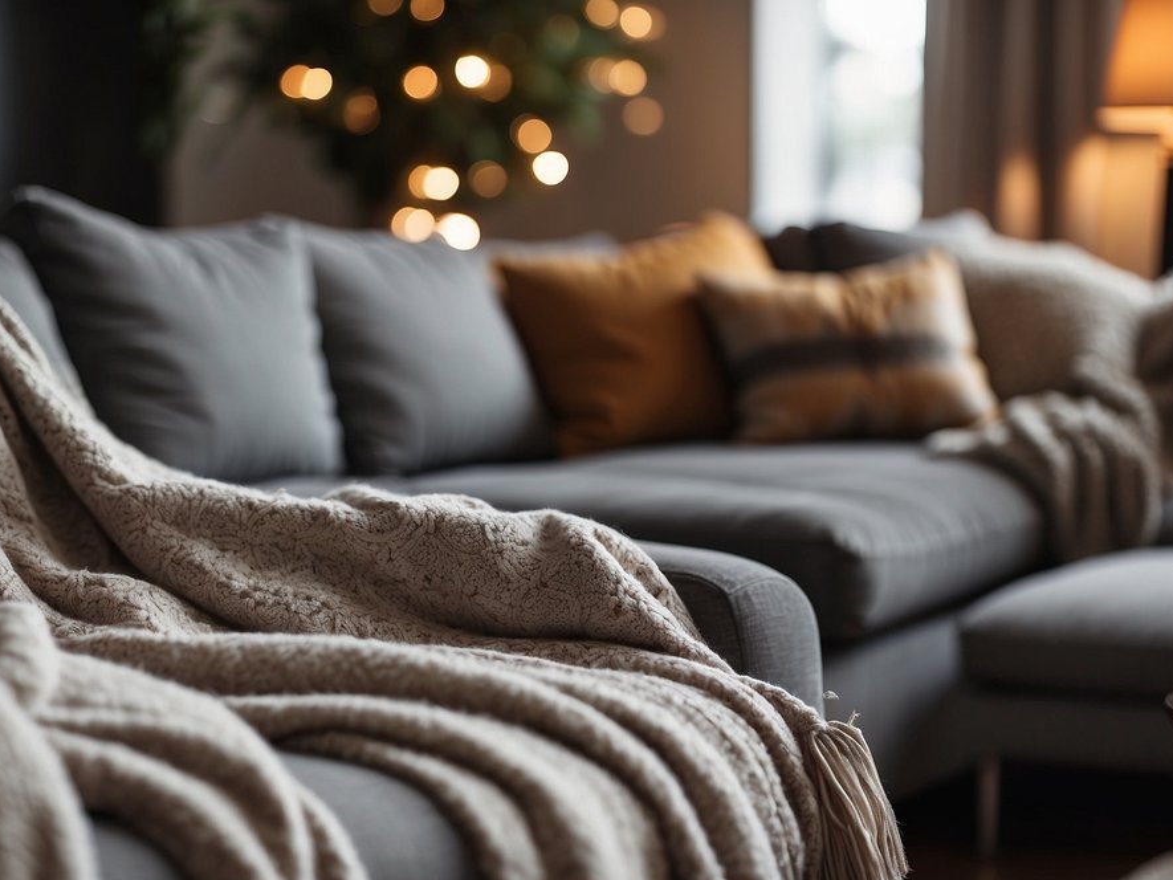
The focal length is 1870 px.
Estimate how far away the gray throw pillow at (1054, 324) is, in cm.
337.3
